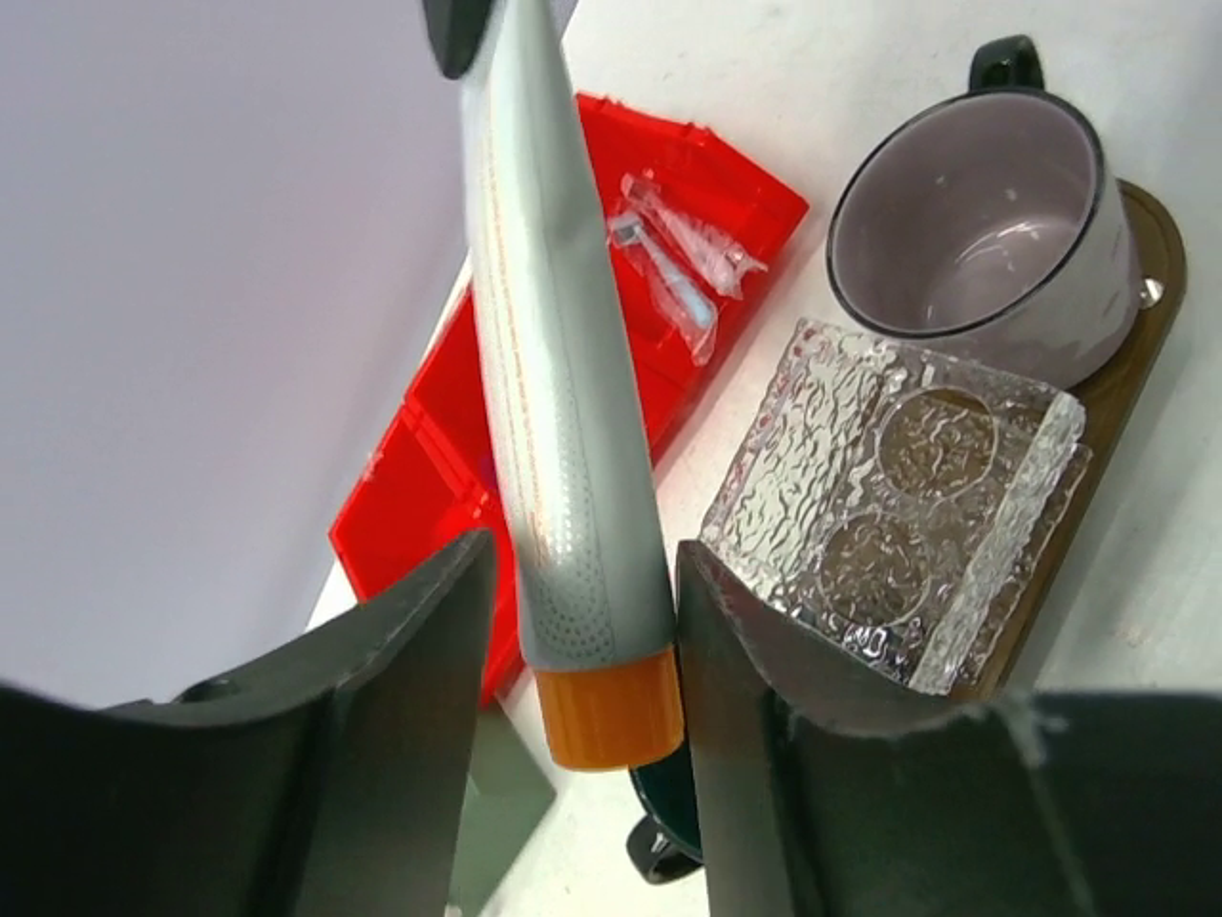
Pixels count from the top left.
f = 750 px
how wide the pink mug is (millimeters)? 101
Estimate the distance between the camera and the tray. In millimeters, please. 279
